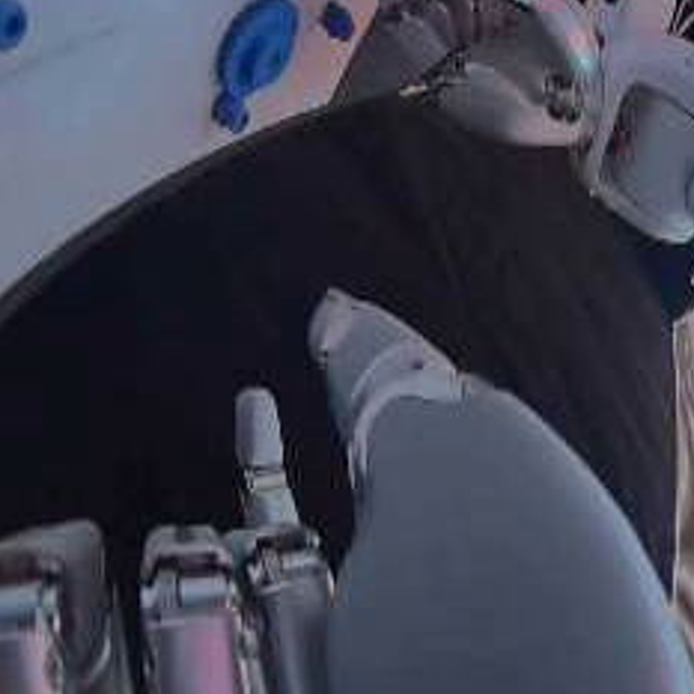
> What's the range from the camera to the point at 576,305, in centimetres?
Roughly 137.7 centimetres
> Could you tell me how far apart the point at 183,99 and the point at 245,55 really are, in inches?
Roughly 1.7 inches
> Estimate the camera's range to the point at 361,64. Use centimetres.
Roughly 39.8 centimetres
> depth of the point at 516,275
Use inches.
Roughly 46.5 inches
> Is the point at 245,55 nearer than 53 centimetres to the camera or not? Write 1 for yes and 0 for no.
1
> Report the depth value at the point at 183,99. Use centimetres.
Roughly 23.3 centimetres
